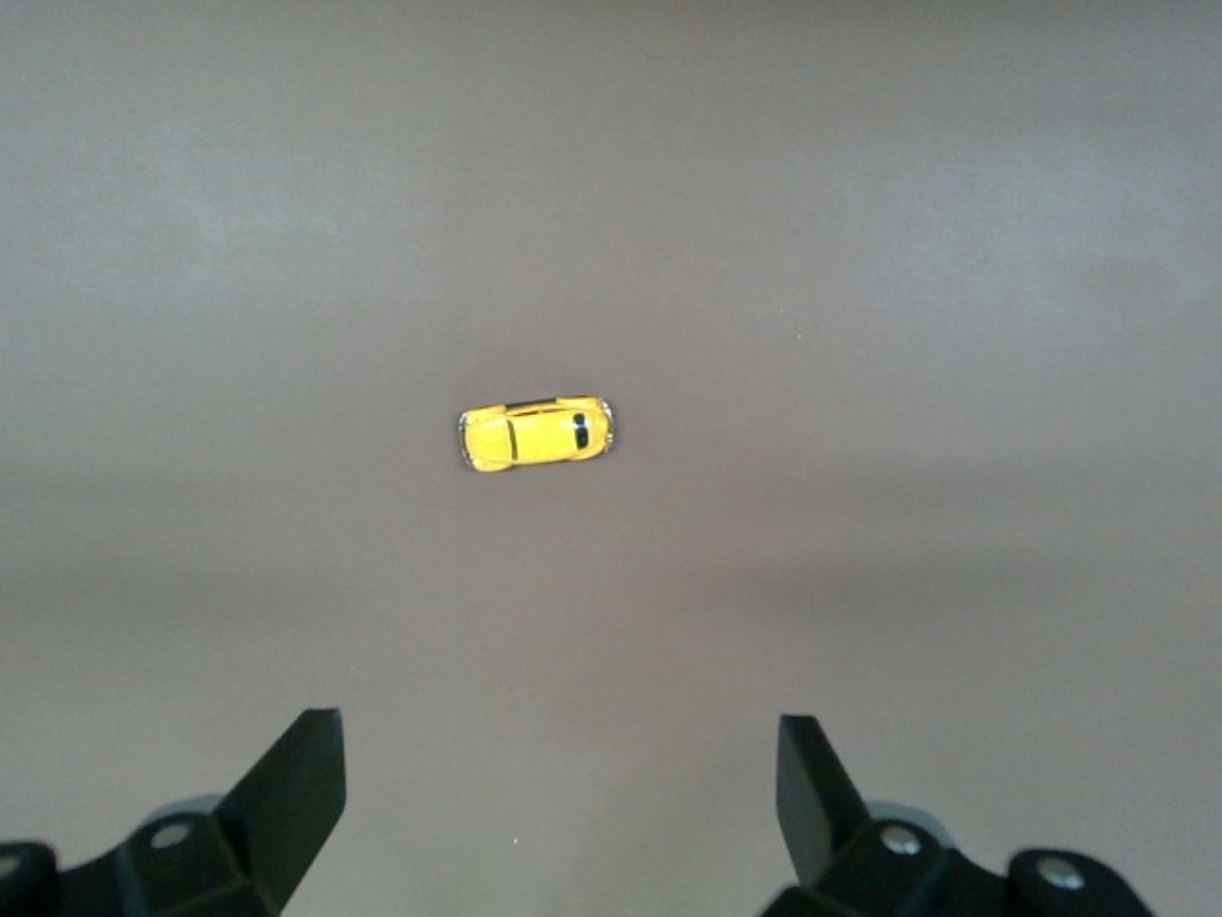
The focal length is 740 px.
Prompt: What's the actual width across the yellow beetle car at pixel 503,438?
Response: 1.8 inches

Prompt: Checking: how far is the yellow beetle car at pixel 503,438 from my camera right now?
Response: 20.9 inches

